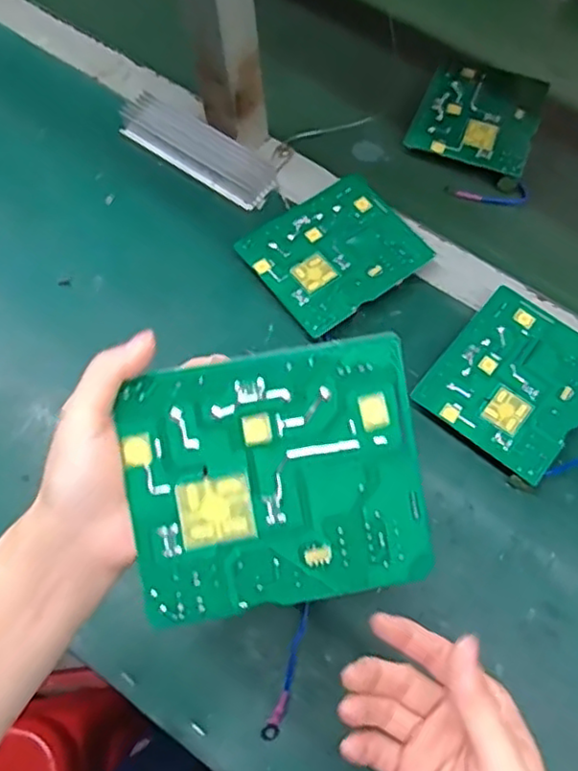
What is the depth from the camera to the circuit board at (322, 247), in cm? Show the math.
Opposite edges: (272, 294), (394, 210)
Actual size across the view ≈ 12.6 cm
Size in the image = √((394 - 272)² + (294 - 210)²) = 148 px
Focal length ≈ 660 px
Distance = focal length · actual size / size in the image = 660 · 12.6 / 148 = 56.2 cm
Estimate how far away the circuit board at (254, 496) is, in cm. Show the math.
Opposite edges: (129, 506), (418, 457)
Actual size across the view ≈ 13.4 cm
Size in the image = √((418 - 129)² + (506 - 457)²) = 293 px
Distance = focal length · actual size / size in the image = 660 · 13.4 / 293 = 30.2 cm
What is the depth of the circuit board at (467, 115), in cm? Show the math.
Opposite edges: (422, 98), (535, 134)
Actual size across the view ≈ 11.6 cm
Size in the image = √((535 - 422)² + (134 - 98)²) = 119 px
Distance = focal length · actual size / size in the image = 660 · 11.6 / 119 = 64.3 cm
